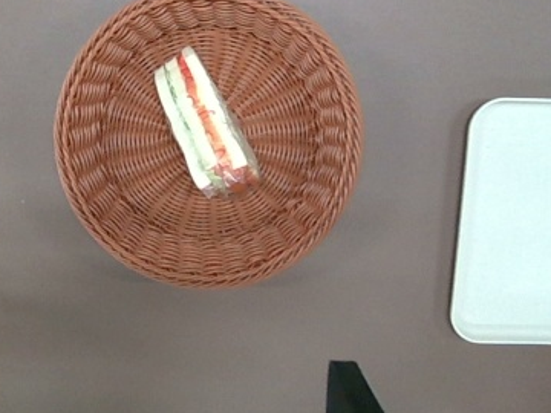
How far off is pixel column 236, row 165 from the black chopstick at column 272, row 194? The camera can't see the black chopstick from here.
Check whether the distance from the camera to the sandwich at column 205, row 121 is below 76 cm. Yes.
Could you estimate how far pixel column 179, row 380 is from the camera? About 66.9 cm.
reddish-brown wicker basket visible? Yes.
